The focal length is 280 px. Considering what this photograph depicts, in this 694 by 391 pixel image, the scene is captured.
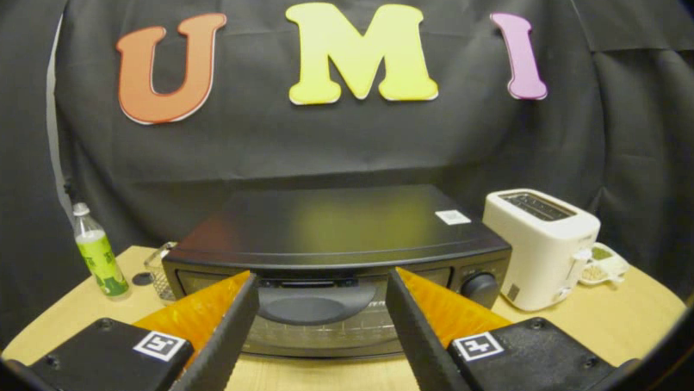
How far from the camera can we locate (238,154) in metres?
0.572

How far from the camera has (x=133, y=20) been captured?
44.1 centimetres

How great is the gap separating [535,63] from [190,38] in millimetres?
943

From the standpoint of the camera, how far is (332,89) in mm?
577

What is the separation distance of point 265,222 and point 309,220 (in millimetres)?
49

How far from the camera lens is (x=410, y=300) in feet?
0.387

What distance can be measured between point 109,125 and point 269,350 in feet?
2.263

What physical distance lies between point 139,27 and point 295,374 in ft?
3.001

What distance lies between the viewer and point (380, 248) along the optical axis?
0.809 ft

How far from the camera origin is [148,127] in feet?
1.726

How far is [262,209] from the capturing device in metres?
0.345

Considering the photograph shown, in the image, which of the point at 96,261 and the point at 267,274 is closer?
the point at 267,274

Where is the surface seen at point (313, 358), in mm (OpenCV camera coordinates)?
(-38, 246, 307)

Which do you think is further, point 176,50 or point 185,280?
point 176,50

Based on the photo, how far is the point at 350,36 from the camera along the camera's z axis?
55.8cm

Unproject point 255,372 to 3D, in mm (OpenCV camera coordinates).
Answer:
(-108, 261, 274)

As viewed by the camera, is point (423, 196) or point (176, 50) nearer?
point (423, 196)
